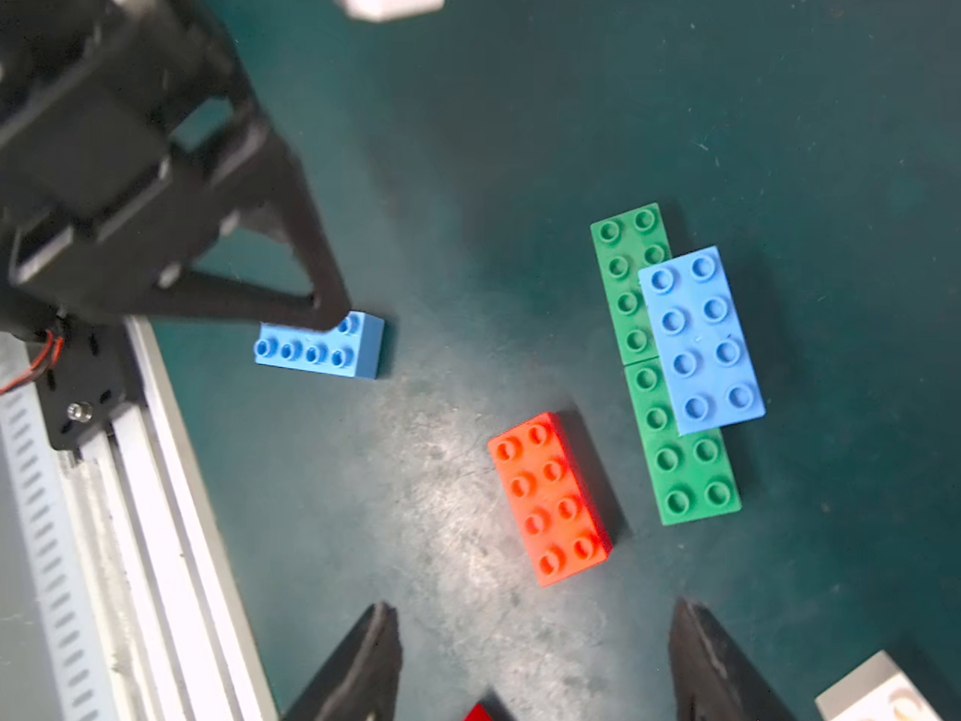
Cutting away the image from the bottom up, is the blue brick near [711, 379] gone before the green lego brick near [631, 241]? yes
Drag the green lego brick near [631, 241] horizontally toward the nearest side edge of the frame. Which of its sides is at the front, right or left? right
